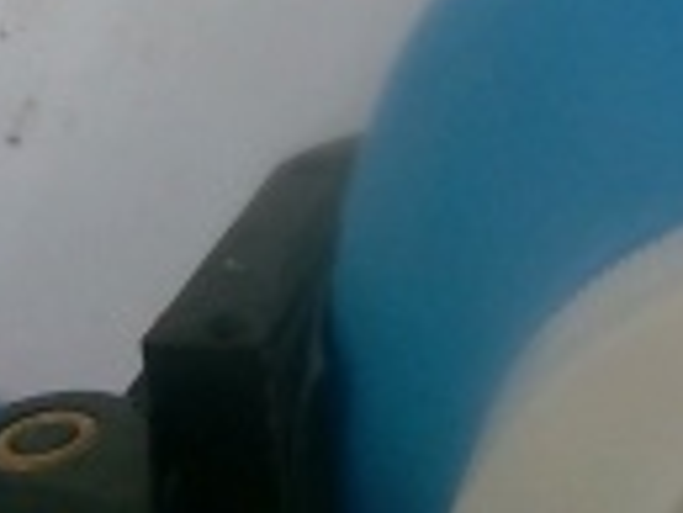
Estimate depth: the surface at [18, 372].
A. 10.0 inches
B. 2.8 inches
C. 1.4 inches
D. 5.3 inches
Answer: A
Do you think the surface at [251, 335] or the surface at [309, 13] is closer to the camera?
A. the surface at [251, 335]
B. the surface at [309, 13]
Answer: A
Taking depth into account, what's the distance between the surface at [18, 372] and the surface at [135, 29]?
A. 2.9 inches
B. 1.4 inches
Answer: A
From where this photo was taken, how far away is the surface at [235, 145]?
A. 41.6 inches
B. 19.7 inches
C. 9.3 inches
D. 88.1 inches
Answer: C
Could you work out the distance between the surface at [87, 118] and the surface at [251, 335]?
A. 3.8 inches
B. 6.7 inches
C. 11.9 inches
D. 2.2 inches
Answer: B
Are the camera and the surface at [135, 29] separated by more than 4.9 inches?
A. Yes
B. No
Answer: A
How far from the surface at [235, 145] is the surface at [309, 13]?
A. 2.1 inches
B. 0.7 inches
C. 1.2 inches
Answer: C
